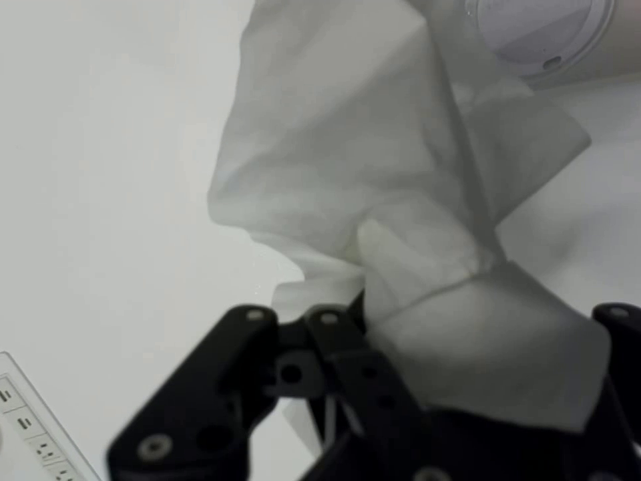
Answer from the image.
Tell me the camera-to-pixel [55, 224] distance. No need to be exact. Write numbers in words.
Forty-two centimetres.
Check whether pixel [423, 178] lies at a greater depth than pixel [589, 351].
Yes.
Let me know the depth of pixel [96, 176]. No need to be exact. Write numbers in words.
Thirty-nine centimetres.
